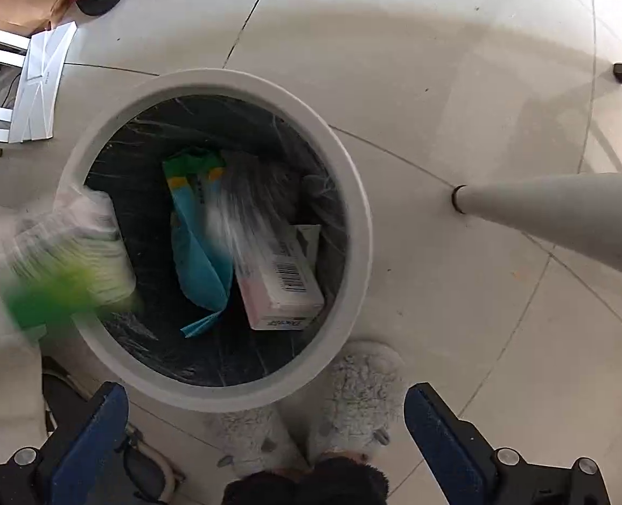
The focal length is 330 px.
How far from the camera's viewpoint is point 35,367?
1.417 ft

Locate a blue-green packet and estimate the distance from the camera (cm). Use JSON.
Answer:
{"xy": [198, 248], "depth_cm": 28.0}

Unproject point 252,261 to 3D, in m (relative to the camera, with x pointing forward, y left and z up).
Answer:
(0.263, 0.047, -0.007)

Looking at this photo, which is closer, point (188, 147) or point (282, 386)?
point (282, 386)

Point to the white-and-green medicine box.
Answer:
(63, 259)

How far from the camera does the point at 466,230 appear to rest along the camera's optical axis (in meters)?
0.47

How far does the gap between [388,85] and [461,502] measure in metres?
0.51

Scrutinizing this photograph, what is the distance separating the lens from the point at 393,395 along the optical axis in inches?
18.45

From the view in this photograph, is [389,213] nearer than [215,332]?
No

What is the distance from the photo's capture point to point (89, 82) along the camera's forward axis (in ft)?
1.58

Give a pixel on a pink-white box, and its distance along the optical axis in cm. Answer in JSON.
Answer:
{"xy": [279, 280], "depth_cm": 25.4}

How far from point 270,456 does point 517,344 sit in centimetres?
46.3

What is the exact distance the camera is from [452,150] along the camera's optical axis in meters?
0.46

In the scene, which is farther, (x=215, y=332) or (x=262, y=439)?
(x=262, y=439)

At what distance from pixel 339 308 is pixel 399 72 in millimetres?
408

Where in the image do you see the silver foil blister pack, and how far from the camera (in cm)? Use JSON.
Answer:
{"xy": [246, 205], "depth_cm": 29.9}

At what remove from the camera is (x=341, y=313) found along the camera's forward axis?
21.7 cm

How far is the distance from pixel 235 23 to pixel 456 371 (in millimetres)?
690

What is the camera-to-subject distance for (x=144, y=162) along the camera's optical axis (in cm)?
28.6

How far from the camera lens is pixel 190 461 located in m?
0.57

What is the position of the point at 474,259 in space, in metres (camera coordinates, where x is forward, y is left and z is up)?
(0.477, -0.258, -0.005)
